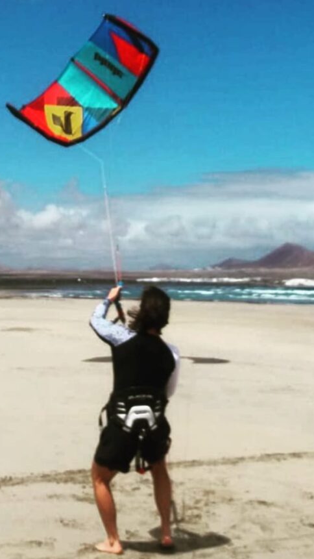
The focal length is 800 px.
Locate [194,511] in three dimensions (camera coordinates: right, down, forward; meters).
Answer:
(0.27, 1.66, 5.71)

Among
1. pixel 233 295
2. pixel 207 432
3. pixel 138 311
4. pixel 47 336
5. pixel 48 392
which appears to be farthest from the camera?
pixel 233 295

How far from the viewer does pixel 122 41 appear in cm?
806

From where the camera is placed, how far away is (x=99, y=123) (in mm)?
8225

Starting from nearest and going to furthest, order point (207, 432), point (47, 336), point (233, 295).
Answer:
point (207, 432) < point (47, 336) < point (233, 295)

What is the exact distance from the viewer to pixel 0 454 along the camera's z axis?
23.3ft

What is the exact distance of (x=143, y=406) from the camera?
459 centimetres

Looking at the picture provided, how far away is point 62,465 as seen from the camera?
684 centimetres

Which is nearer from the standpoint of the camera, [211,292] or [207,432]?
[207,432]

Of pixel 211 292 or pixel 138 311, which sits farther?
pixel 211 292

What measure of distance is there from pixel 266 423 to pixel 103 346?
689cm

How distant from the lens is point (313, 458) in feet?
23.8

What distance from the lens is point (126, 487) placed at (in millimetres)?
6282

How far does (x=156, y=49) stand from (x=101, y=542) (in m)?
5.03

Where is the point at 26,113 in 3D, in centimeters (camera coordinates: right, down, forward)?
(-137, -175, 843)

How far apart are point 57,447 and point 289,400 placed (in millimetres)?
3617

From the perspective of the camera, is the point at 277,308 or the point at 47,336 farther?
the point at 277,308

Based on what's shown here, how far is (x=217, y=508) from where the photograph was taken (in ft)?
19.0

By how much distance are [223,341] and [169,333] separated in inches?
100

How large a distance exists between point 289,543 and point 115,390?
1544 millimetres

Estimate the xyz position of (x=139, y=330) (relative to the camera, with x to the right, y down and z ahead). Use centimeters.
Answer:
(-10, 30, 470)

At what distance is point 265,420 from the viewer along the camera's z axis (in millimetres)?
8737

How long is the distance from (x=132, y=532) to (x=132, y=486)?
1033mm
